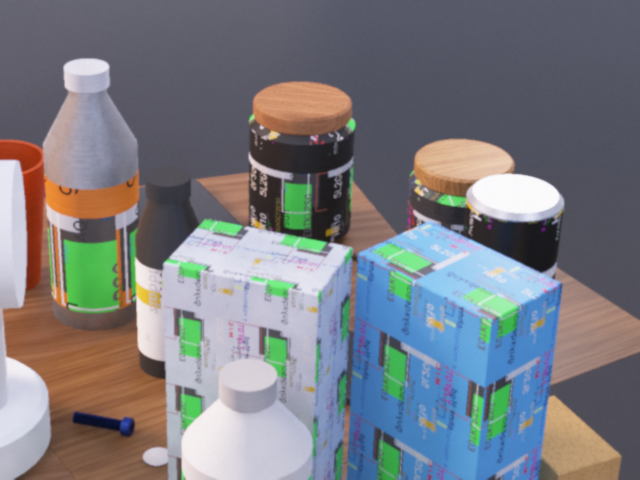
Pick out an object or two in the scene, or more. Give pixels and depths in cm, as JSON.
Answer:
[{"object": "jar", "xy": [301, 161], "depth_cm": 112.1}, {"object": "coin", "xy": [156, 457], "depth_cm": 91.5}]

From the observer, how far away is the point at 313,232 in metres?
1.15

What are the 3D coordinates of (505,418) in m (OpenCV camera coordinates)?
(0.102, 0.098, 0.803)

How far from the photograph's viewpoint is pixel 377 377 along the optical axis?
838 mm

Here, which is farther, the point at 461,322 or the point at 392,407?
the point at 392,407

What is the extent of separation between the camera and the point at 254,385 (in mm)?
744

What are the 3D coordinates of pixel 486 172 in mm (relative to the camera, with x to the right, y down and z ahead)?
(123, -50, 1078)

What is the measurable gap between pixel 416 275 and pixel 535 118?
2544 mm

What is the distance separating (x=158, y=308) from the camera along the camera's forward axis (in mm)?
970

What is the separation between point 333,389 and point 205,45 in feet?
9.37

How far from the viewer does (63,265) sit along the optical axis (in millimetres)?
1030

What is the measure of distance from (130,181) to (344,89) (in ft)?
7.93

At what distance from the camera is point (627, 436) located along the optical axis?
222.0cm

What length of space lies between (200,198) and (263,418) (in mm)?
494

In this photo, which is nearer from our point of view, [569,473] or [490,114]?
[569,473]

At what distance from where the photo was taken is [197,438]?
75.9cm

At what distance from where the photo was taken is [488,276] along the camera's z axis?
79.7 cm

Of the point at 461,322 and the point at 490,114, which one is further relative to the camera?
the point at 490,114
